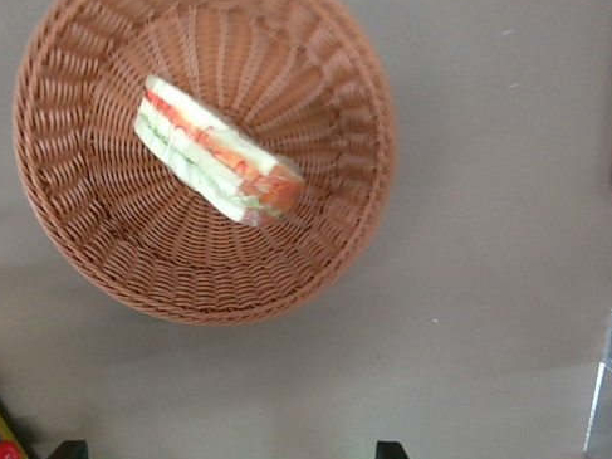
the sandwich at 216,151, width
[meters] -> 0.051 m
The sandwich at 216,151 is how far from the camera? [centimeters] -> 33.1 cm
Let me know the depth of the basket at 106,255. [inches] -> 17.0 in
